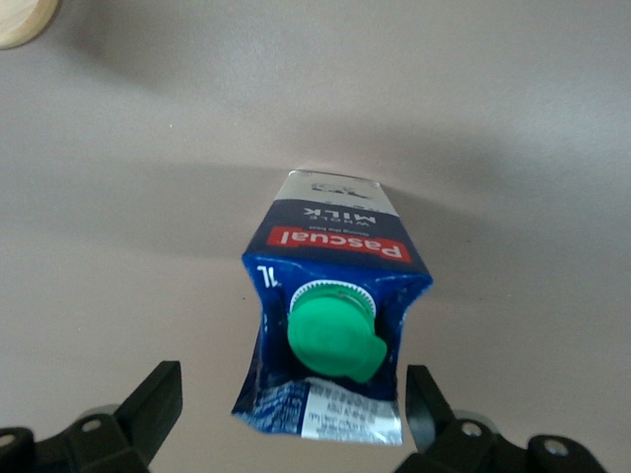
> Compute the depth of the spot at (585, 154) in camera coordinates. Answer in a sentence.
From the look of it, the spot at (585, 154) is 0.304 m from the camera.
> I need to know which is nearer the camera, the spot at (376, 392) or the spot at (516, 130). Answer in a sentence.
Between the spot at (376, 392) and the spot at (516, 130), the lens is nearest to the spot at (376, 392).
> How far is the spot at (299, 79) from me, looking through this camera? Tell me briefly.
The spot at (299, 79) is at a depth of 0.291 m.
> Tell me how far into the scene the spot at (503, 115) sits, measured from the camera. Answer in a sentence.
The z-distance from the camera to the spot at (503, 115) is 0.296 m.
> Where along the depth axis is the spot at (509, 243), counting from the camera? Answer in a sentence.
The distance between the lens and the spot at (509, 243) is 0.330 m.
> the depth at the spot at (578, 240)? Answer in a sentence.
Seen from the camera, the spot at (578, 240) lies at a depth of 0.328 m.
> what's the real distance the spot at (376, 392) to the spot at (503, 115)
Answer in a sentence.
The distance of the spot at (376, 392) from the spot at (503, 115) is about 0.251 m.
